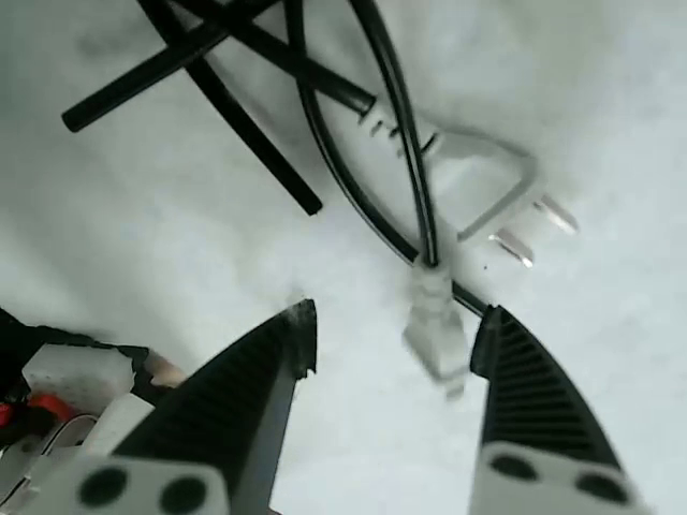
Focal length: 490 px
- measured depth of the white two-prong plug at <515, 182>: 114mm
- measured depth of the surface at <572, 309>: 138mm
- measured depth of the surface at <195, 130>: 134mm
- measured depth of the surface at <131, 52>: 125mm
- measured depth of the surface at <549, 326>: 144mm
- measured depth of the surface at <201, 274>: 174mm
